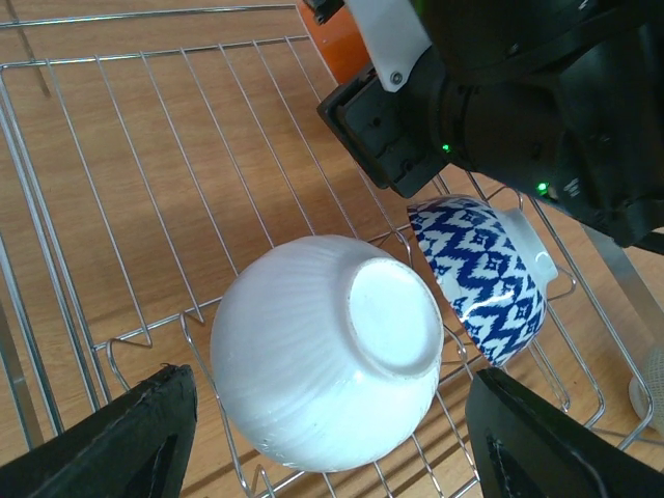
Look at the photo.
- How close are the fingertips to the blue-white zigzag bowl @ column 482, row 270, distance-wise? Use centimetres. Just the number.
= 14.2
- How far apart sideways are the gripper tips and the plain white bowl @ column 327, row 348, and in what direction? Use centimetres.
= 0.2 left
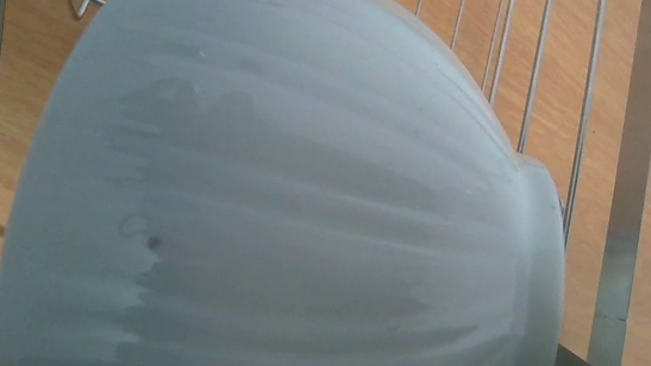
- How close are the fingertips to the pale grey-green ribbed bowl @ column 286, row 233, distance-wise? Use centimetres. Just the number.
= 4.3
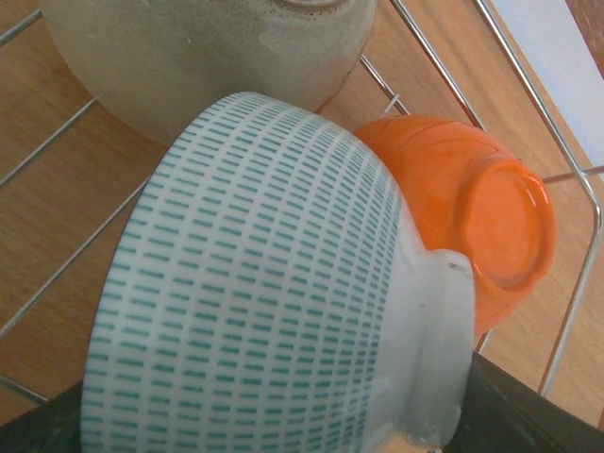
- How close are the fingertips to the orange bowl @ column 482, row 217, distance-wise? Use centimetres. Just the number.
= 8.6
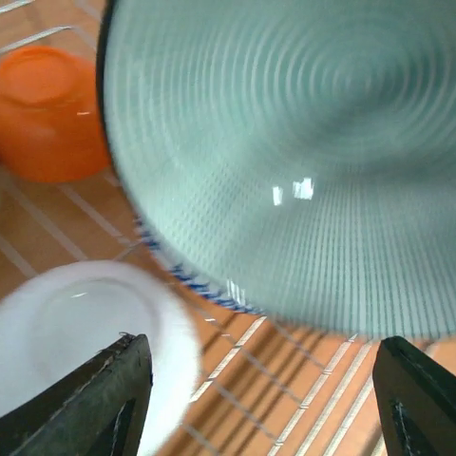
- How close are the fingertips to the white bowl @ column 73, row 332, distance-wise? Use centimetres. Just the number.
= 11.1
